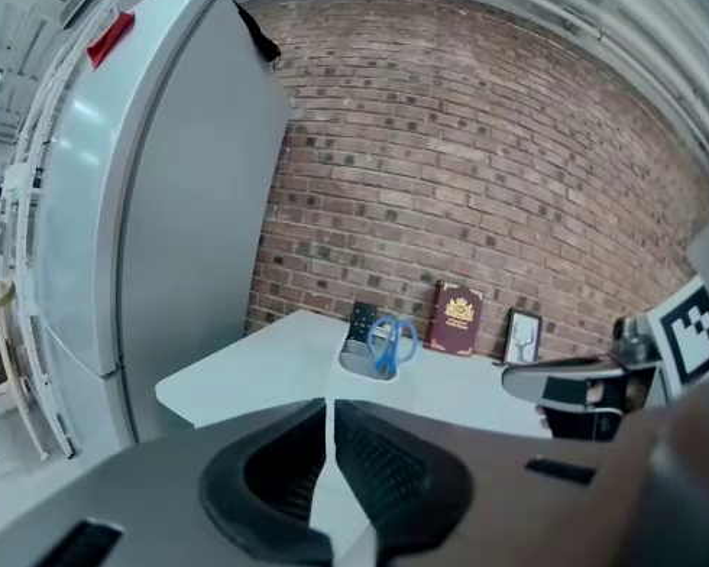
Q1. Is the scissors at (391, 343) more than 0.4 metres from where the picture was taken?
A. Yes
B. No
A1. B.

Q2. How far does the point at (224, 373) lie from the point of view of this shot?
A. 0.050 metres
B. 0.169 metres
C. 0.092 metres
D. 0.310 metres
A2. D.

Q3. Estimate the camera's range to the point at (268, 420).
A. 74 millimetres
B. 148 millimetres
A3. A.

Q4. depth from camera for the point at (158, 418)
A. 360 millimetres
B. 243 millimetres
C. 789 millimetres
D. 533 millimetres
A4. A.

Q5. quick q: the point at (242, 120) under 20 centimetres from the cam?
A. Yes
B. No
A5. B.

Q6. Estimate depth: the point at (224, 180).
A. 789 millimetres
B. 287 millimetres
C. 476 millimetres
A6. C.

